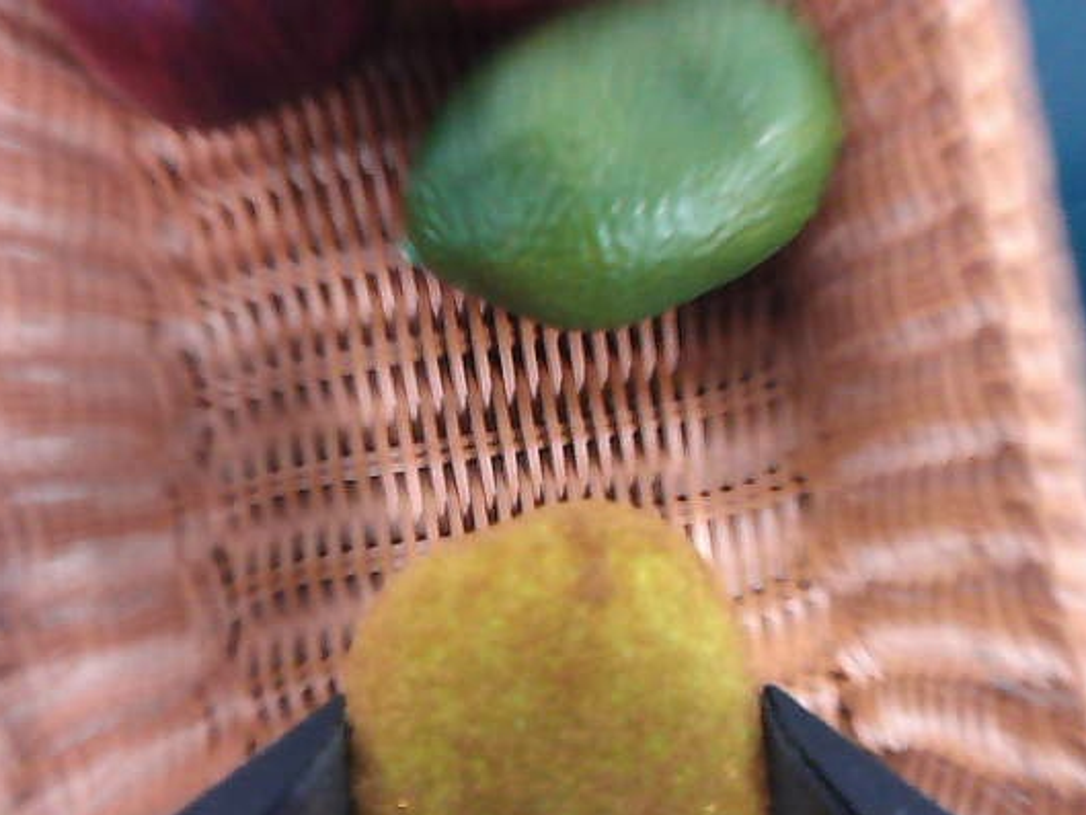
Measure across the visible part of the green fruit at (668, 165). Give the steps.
Physical size ≈ 7.8 cm
Edge pixels: (411, 165), (832, 165)
Apparent size = 832 - 411 = 421 px
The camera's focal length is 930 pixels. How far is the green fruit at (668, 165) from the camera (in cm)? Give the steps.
Depth = focal length · physical size / apparent size = 930 · 7.8 / 421 = 17.2 cm
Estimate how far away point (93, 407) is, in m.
0.180
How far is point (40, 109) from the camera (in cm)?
18.0
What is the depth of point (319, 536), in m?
0.203
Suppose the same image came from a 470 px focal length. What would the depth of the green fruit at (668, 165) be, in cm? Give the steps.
Depth = focal length · physical size / apparent size = 470 · 7.8 / 421 = 8.7 cm
